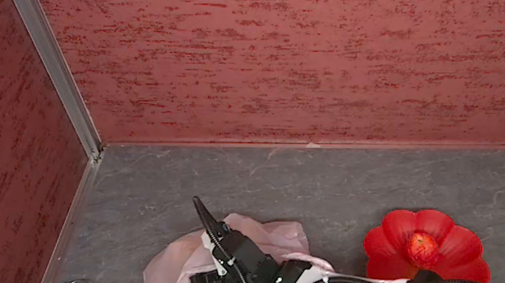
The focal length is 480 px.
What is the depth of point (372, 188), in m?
1.16
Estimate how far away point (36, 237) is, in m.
1.02
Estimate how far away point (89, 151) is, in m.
1.25
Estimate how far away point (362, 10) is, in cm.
97.1
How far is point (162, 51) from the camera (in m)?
1.05
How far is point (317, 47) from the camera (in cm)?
103.6
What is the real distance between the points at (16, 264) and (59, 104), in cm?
38.8
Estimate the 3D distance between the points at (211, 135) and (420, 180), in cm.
54.8
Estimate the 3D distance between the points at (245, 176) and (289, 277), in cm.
51.6
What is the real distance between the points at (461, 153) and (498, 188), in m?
0.14
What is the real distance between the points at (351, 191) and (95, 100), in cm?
66.0
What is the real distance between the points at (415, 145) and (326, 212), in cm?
33.9
